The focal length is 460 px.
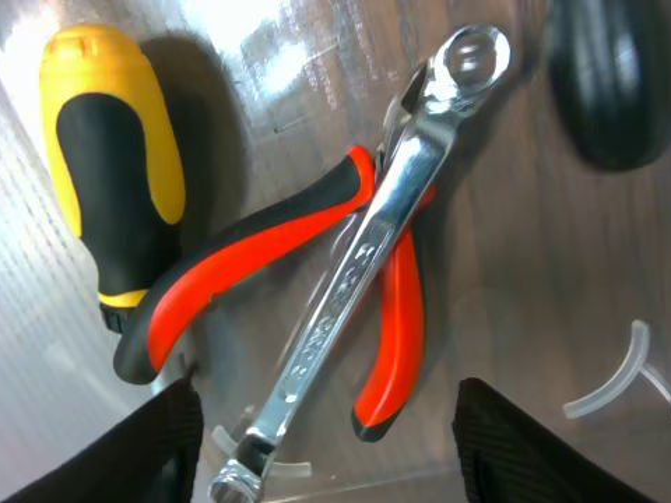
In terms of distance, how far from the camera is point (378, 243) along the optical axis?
4.60 inches

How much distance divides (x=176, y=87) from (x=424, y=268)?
0.090m

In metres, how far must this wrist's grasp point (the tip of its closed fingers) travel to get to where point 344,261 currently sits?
0.041

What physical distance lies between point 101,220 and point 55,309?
0.068 m

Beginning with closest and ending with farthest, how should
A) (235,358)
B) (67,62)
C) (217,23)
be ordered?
(67,62), (217,23), (235,358)

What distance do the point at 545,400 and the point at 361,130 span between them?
0.358ft

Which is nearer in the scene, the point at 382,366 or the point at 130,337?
the point at 130,337

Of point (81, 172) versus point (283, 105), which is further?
point (283, 105)

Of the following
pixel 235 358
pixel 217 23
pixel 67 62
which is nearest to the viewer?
pixel 67 62

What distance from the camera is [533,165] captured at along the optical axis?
0.423 ft

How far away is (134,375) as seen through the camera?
0.112 meters

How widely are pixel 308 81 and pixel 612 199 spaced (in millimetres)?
93

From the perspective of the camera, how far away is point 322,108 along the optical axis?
0.417 ft

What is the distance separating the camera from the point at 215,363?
154 millimetres

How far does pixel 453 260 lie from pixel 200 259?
7.6cm

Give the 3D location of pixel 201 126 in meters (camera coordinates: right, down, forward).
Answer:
(-0.039, -0.036, 0.130)

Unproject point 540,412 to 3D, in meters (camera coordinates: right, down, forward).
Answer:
(0.070, 0.055, 0.156)

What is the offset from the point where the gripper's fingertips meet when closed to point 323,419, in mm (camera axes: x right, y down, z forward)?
(-2, 26, 67)

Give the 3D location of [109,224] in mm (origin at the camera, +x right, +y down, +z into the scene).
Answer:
(-55, -7, 108)

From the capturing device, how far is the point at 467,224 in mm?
135

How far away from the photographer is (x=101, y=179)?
0.103 meters

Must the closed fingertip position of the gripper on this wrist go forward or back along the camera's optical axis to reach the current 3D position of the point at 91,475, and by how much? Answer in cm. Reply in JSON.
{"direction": "back", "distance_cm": 3.6}

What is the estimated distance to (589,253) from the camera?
13.6 cm

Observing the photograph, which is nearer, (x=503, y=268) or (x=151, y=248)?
(x=151, y=248)

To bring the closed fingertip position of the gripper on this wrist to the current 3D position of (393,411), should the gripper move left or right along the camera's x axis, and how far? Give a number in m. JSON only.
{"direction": "right", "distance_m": 0.020}

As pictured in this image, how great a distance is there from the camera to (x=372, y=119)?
0.417ft

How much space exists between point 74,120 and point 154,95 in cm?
1.9
